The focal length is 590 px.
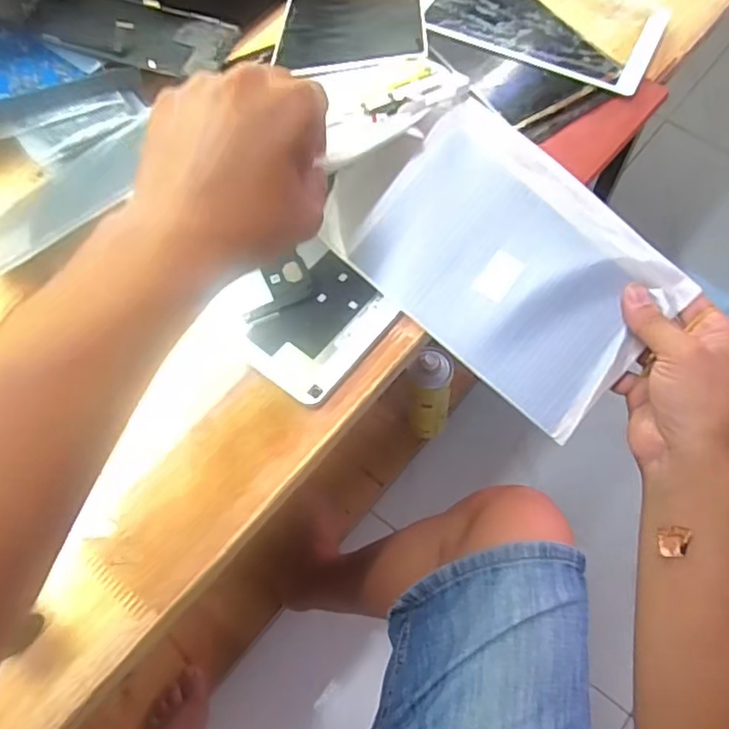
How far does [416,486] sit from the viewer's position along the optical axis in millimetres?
1084

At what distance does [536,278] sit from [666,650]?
0.241 meters

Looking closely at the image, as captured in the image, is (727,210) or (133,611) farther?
(727,210)

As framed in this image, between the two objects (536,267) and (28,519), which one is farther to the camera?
(536,267)

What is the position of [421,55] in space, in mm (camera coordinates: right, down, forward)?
(42, -213, 431)

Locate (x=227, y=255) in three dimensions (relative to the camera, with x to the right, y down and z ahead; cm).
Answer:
(-5.9, -4.7, 27.0)

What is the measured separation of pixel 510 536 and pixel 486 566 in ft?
0.132

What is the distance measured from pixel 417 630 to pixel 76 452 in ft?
1.210

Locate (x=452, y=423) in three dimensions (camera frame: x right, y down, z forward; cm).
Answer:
(16.7, 11.4, 108.2)

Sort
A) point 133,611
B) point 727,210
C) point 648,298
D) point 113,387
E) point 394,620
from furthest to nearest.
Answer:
point 727,210 → point 394,620 → point 648,298 → point 133,611 → point 113,387

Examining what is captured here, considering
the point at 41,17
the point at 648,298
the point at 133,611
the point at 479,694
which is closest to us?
the point at 133,611

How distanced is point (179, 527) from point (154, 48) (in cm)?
34.6

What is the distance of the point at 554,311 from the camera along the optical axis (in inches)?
14.97

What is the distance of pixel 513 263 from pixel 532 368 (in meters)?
0.069

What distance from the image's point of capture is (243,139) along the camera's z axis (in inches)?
10.47

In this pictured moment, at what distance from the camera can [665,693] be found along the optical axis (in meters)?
0.310

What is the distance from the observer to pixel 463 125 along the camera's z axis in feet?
1.272

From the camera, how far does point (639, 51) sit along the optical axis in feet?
1.591

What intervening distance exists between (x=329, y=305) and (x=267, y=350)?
53 mm

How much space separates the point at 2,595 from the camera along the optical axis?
0.210 meters

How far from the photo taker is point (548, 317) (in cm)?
38.1

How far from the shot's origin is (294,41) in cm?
47.9

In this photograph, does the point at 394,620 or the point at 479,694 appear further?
the point at 394,620
